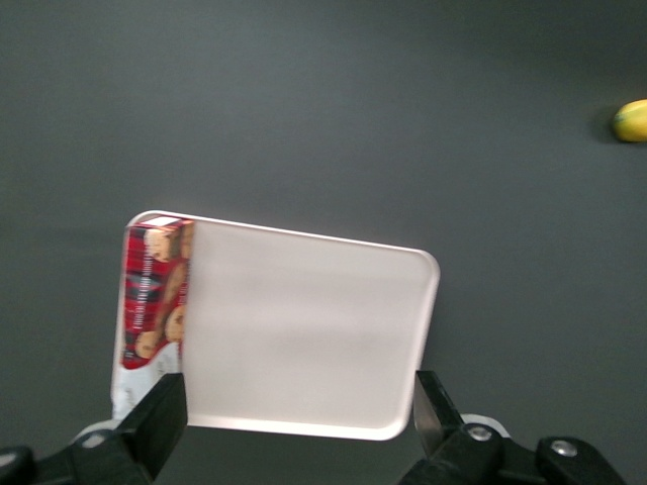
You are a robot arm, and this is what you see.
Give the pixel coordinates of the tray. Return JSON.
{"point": [304, 323]}

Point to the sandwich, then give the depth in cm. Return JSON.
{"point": null, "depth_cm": null}

